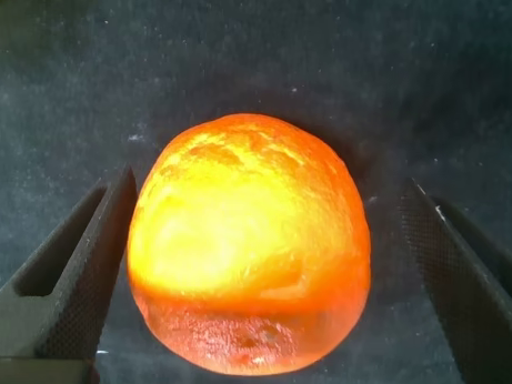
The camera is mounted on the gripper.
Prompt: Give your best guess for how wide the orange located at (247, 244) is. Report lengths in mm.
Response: 62 millimetres

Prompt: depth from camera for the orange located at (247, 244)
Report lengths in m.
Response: 0.078 metres

